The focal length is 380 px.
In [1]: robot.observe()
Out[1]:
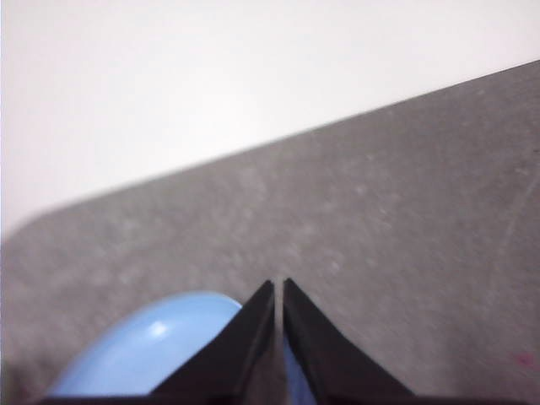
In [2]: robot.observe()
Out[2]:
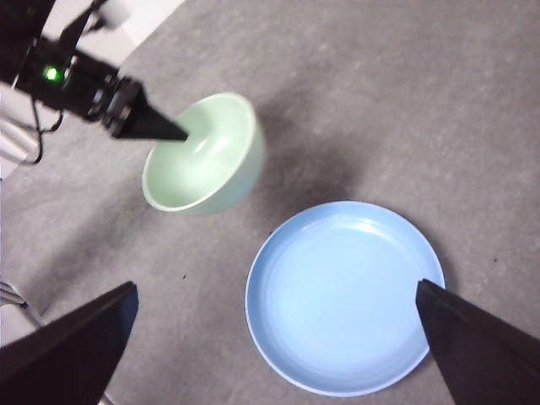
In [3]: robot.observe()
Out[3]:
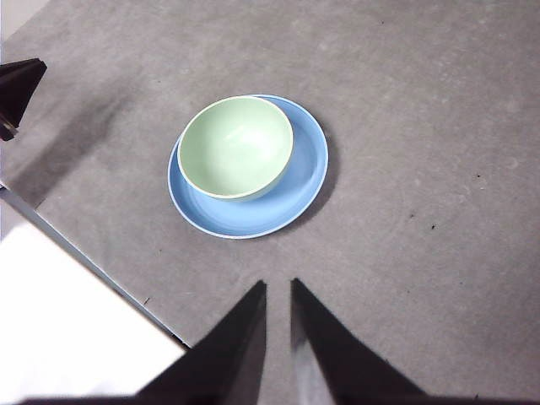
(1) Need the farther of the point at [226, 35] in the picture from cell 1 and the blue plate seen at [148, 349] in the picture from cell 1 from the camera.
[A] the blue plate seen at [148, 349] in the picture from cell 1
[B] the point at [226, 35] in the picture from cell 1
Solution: [B]
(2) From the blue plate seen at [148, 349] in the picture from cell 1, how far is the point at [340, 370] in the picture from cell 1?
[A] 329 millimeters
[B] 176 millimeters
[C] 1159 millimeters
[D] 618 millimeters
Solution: [A]
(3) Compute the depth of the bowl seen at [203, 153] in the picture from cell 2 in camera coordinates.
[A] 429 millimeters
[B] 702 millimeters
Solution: [A]
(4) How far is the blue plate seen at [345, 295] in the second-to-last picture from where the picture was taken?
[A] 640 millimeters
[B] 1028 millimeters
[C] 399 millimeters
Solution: [C]
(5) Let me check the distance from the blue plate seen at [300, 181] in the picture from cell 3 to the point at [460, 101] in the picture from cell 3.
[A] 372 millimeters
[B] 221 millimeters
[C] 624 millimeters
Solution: [B]
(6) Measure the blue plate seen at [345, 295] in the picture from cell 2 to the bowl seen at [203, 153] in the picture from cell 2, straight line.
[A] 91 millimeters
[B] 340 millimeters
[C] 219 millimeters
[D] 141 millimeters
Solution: [C]
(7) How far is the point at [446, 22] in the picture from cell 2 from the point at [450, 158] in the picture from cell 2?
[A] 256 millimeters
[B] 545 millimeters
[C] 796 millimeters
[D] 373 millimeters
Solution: [A]
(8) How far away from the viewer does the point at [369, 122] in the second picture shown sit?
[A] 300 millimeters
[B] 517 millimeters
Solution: [B]
